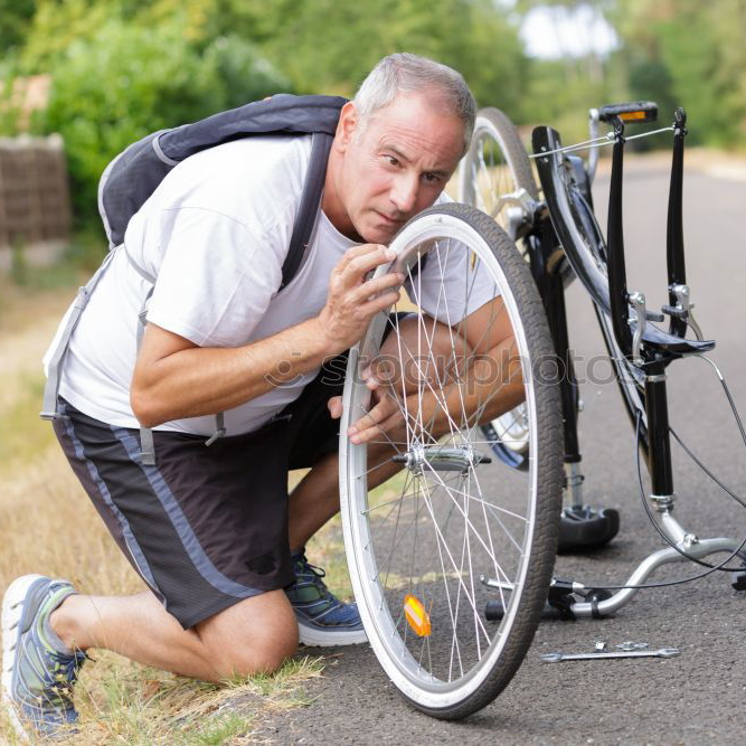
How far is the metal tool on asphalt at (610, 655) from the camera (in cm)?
307.8
